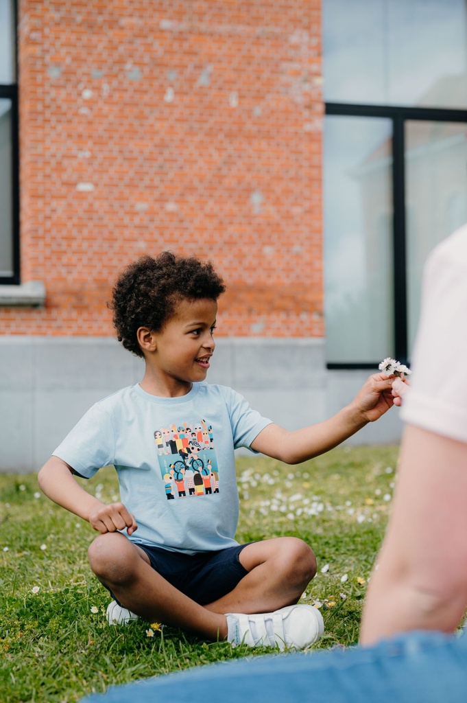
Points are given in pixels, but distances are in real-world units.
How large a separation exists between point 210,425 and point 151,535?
0.42 metres

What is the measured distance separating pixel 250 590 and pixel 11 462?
5588 mm

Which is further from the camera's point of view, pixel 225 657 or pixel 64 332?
pixel 64 332

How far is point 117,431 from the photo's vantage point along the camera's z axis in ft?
9.16

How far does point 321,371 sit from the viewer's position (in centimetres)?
841

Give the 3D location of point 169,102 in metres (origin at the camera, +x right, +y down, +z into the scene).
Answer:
(-0.62, -2.43, 8.01)

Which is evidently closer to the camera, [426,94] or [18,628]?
[18,628]

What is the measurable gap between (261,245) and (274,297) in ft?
1.76

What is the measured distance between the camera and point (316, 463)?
7070 mm

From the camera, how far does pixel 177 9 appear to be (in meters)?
8.02

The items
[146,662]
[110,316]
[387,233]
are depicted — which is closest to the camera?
[146,662]

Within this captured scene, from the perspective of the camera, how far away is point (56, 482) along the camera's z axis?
2.58m

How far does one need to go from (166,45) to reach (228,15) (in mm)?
709

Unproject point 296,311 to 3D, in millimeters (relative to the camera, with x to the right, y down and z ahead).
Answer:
(638, -406, 8281)

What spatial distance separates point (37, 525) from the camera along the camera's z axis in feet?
15.6

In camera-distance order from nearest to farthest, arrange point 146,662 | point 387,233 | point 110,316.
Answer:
point 146,662, point 110,316, point 387,233

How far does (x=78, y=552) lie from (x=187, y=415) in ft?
5.00

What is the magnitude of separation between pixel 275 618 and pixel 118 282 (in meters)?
1.35

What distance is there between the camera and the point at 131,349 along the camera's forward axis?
310 cm

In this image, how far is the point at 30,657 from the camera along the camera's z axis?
2.60m

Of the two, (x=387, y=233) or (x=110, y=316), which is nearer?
(x=110, y=316)

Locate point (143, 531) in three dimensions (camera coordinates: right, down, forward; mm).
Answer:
(-301, 604, 2744)

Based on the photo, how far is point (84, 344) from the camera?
25.7 ft
